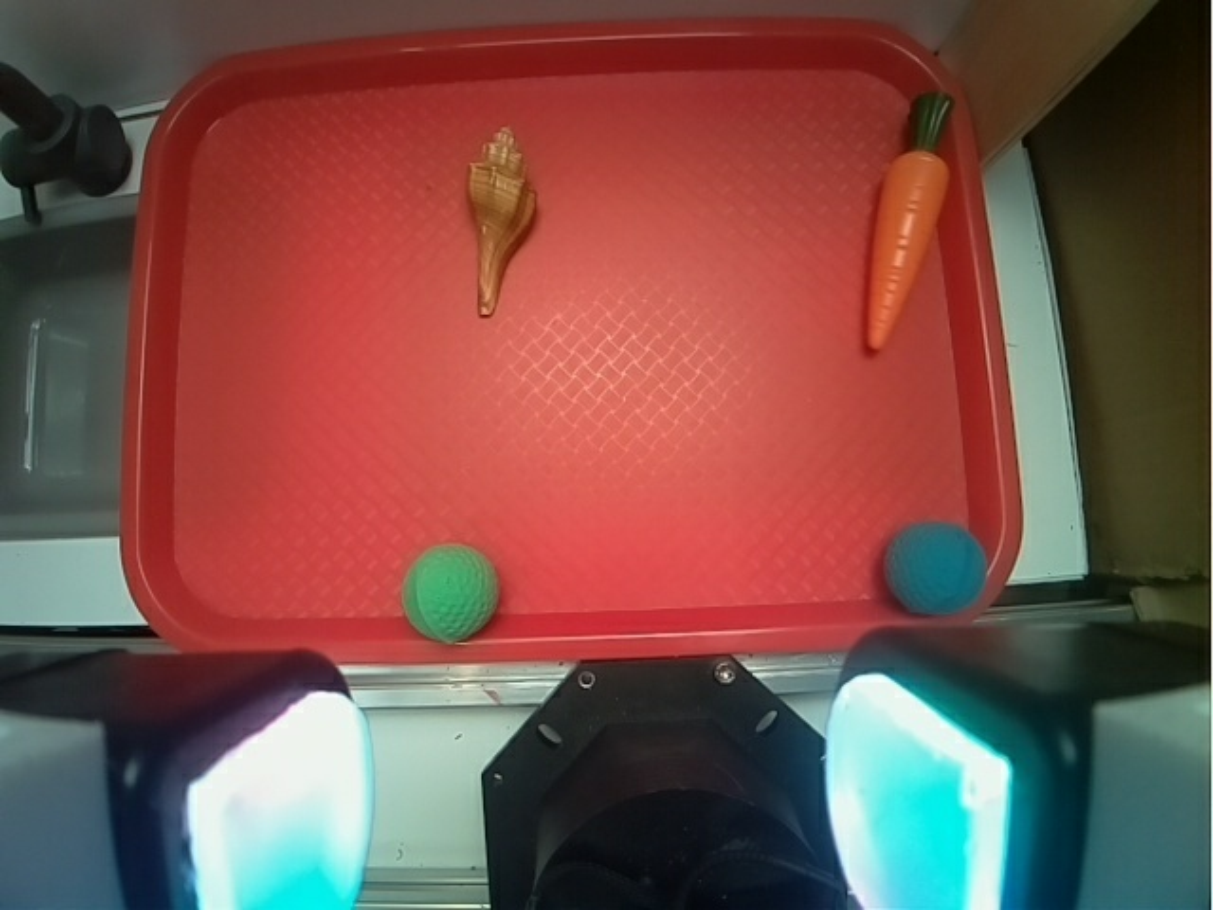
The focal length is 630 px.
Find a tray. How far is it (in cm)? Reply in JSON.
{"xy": [571, 38], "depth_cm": 30.8}
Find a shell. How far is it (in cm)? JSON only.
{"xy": [503, 213], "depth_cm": 29.8}
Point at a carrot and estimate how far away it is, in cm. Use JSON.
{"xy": [905, 226], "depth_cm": 29.6}
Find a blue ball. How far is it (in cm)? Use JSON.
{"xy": [939, 565], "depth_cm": 27.2}
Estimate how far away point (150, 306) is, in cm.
30.5
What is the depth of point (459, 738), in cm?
29.7
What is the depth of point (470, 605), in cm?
27.3
